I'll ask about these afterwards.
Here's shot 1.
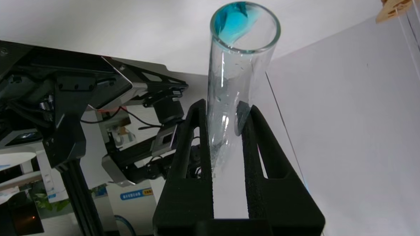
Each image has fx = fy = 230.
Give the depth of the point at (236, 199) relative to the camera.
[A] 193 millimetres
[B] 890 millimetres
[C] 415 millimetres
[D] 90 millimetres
[B]

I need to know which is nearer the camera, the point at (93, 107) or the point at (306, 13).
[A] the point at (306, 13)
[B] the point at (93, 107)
[A]

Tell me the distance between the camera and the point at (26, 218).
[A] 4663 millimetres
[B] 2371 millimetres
[B]

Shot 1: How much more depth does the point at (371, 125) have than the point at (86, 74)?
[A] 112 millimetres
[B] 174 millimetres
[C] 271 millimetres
[C]

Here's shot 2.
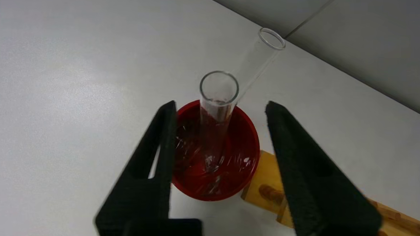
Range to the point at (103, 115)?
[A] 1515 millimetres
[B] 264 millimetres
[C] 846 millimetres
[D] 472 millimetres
[B]

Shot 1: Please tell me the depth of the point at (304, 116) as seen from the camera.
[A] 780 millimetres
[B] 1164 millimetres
[A]

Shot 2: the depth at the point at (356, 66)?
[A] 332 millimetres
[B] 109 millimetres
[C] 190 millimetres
[A]

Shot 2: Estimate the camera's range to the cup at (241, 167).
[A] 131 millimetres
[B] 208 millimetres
[B]

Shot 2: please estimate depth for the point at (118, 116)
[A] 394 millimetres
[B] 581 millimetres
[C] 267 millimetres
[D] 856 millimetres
[C]

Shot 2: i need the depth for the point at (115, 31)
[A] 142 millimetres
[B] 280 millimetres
[B]

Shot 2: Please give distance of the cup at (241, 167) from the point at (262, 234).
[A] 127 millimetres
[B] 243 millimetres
[A]

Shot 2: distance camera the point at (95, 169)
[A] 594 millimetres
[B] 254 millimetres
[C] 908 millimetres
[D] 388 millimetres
[B]

